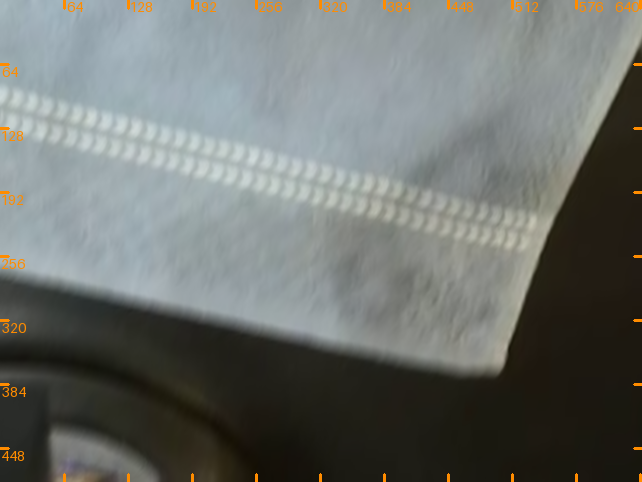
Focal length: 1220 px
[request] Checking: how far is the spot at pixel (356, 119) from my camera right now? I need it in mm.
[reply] roughly 460 millimeters
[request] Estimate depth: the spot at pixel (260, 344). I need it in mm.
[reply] roughly 481 millimeters
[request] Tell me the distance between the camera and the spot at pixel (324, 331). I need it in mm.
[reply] roughly 481 millimeters
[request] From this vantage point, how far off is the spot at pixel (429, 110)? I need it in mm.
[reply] roughly 463 millimeters
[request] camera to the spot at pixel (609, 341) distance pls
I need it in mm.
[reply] roughly 501 millimeters
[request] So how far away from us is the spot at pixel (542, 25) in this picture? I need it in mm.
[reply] roughly 460 millimeters
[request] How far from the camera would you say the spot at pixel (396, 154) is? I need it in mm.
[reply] roughly 466 millimeters
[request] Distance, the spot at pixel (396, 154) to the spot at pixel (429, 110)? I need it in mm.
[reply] roughly 20 millimeters
